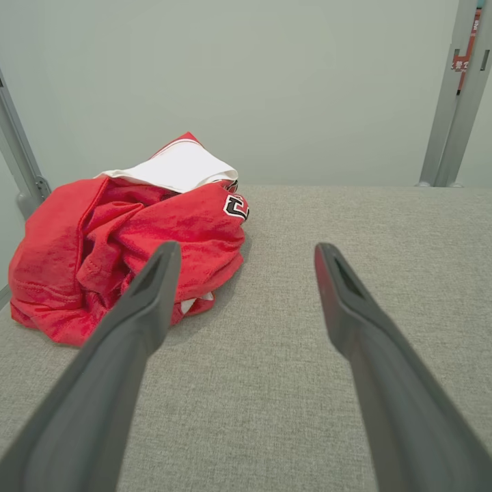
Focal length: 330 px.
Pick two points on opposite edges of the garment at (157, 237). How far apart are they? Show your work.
Actual size ≈ 22.2 cm
Opposite edges: (10, 300), (246, 200)
Apparent size = sqrt((246 - 10)^2 + (300 - 200)^2) = 256 px
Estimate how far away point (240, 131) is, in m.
0.729
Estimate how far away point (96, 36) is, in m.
0.673
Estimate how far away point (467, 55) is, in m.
0.578
